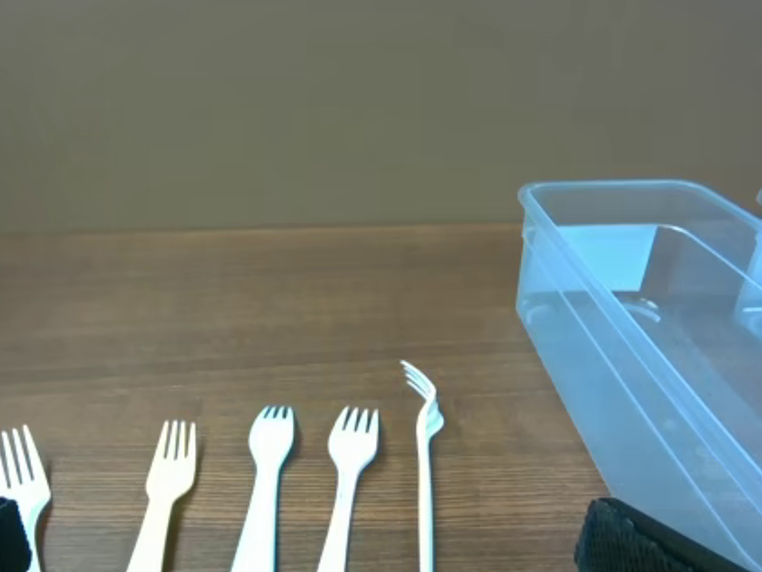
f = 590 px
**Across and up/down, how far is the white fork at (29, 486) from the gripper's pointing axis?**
It's 6.1 inches to the left and 6.1 inches down.

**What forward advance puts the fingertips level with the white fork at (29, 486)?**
The white fork at (29, 486) is 7.1 inches ahead.

